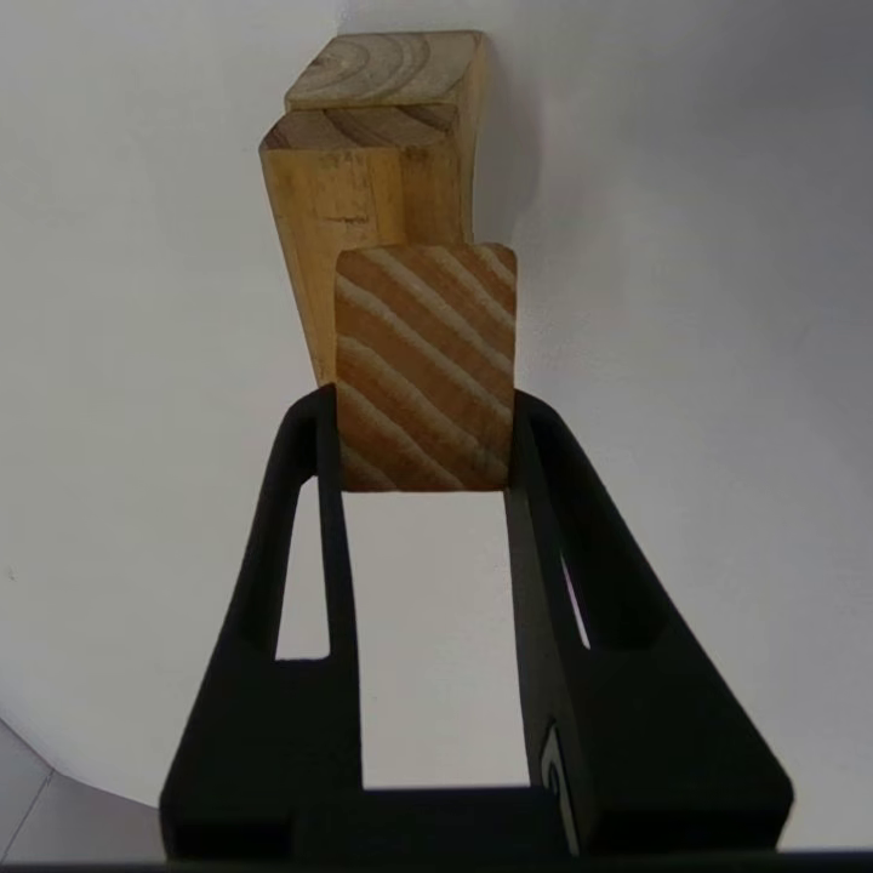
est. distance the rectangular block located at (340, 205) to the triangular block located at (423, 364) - 3.2 centimetres
